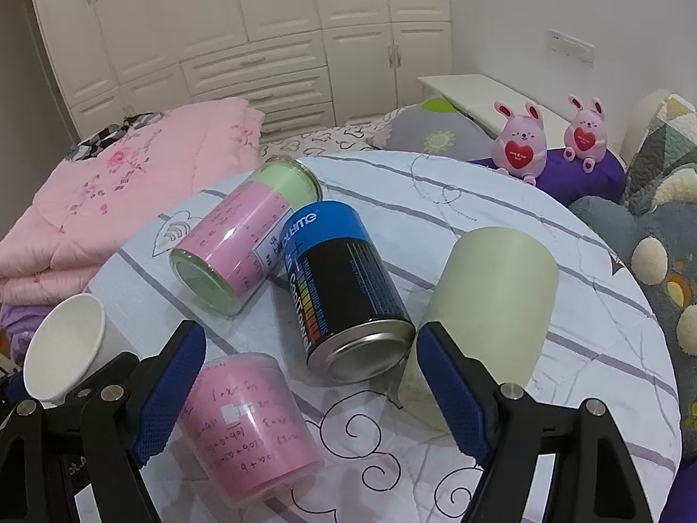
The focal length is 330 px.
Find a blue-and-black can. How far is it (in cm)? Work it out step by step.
Position in the image: (342, 290)
Edges: (294, 301), (392, 279)
Apparent span = sqrt((392 - 294)^2 + (301 - 279)^2) = 100 px
Real span ≈ 5.8 cm
Distance = focal length * real span / apparent span = 330 * 5.8 / 100 = 19.1 cm
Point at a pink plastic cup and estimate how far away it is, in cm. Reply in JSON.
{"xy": [252, 430], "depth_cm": 12.7}
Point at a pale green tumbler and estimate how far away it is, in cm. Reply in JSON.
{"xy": [485, 301], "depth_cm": 14.5}
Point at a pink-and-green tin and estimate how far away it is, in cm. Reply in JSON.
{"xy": [241, 238], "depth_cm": 22.7}
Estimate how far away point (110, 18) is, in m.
1.249
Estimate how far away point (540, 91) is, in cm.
104.8
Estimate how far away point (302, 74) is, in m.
1.657
